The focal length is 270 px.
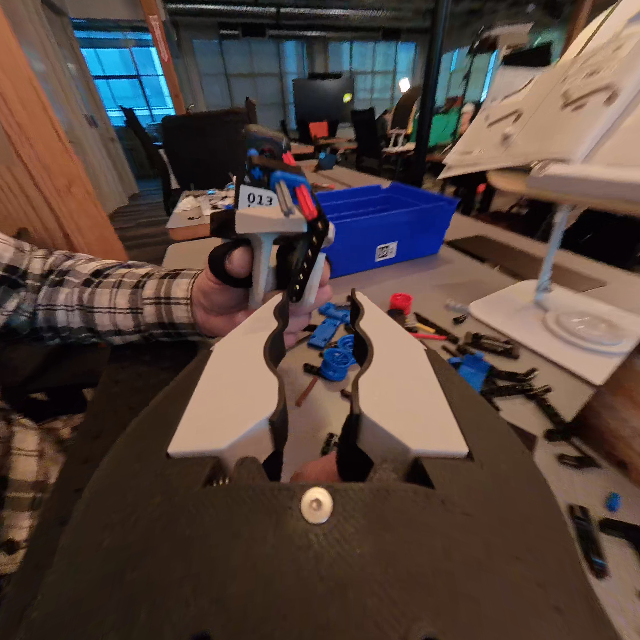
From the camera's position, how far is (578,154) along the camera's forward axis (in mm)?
254

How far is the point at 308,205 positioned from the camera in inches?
4.15

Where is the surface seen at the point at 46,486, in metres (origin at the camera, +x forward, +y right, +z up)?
(0.232, -0.237, -0.144)

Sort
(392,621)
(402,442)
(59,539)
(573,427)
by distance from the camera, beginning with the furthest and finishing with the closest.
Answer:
(573,427), (59,539), (402,442), (392,621)

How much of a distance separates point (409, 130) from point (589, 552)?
11.365 ft

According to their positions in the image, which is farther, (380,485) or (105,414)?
(105,414)

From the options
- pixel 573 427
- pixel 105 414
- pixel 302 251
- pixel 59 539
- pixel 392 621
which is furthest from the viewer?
pixel 105 414

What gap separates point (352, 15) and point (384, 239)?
707.4 centimetres

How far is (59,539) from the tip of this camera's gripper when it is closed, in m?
0.23

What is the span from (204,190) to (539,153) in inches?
43.72

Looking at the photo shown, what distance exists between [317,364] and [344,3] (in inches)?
280.14

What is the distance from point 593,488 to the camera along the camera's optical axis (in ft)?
0.65

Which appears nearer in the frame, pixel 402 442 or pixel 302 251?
pixel 402 442

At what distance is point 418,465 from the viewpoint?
0.204 feet

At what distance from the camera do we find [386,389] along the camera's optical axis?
0.256ft

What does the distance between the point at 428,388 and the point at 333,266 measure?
0.40 m

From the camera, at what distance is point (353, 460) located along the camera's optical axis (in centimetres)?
21.4

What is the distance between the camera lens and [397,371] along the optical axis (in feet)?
0.28

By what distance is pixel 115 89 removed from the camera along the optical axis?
4.72m

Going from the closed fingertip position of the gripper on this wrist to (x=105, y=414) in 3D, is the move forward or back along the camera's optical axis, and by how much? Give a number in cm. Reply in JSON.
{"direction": "forward", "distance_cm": 9.5}

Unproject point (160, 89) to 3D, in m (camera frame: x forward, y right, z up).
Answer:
(4.884, -2.895, 4.193)

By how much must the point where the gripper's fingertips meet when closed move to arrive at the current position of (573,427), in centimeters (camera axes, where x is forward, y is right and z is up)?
(7.5, 21.4, -10.6)

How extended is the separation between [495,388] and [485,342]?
71 mm

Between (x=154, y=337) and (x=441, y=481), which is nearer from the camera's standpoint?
(x=441, y=481)

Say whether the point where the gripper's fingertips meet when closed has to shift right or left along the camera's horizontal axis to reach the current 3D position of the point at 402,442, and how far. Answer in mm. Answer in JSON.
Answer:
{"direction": "right", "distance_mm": 19}

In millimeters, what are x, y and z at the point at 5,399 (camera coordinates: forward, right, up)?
(412, -483, -123)

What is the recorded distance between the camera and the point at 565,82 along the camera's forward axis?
0.946ft
